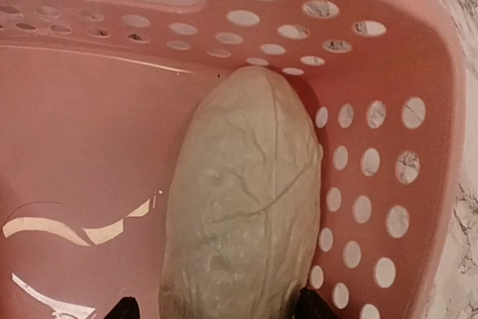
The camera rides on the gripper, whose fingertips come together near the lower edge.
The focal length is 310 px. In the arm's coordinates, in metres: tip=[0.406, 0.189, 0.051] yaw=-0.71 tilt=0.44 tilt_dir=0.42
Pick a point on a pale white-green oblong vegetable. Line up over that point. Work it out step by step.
Pale white-green oblong vegetable: pixel (242, 222)
Going straight down, the gripper lands at: (215, 311)
Offset right in the picture ≈ 0.005 m
Offset up in the picture ≈ 0.034 m
Picture right, in the arm's axes = (cos(yaw), sin(yaw)) = (cos(-0.71), sin(-0.71)) = (0.758, -0.652)
Picture up, in the arm's axes = (-sin(yaw), cos(yaw)) = (0.652, 0.758)
Move = offset right · picture right + offset up · picture up = 0.005 · (0.758, -0.652) + 0.034 · (0.652, 0.758) = (0.026, 0.023) m
New position = tip + move = (0.406, 0.189) + (0.026, 0.023) = (0.432, 0.212) m
Length of the move = √(0.026² + 0.023²) = 0.035 m
Lined up before the move (within 0.02 m)? 0.035 ≥ 0.02, so no
